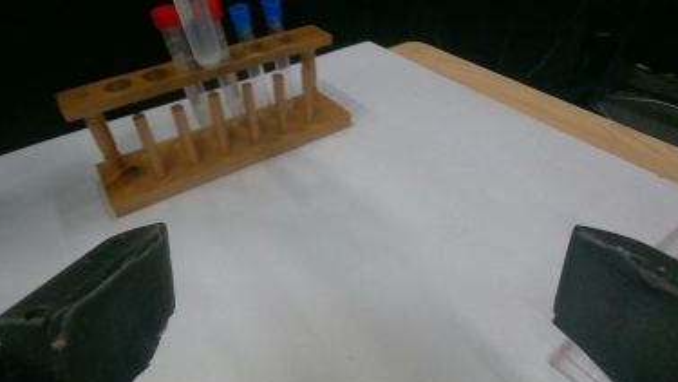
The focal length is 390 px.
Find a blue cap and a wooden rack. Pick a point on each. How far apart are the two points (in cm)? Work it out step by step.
Blue cap: at (244, 28), depth: about 33.4 cm
Wooden rack: at (147, 176), depth: about 34.0 cm
Difference in the image plane: about 15.2 cm
Depth difference = 34.0 - 33.4 = 0.6 cm
Straight-line distance = sqrt(difference in the image plane^2 + depth difference^2) = sqrt(15.2^2 + 0.6^2) = 15.2 cm
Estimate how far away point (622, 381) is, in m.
0.072
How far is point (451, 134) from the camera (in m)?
0.396
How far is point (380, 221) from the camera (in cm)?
31.2
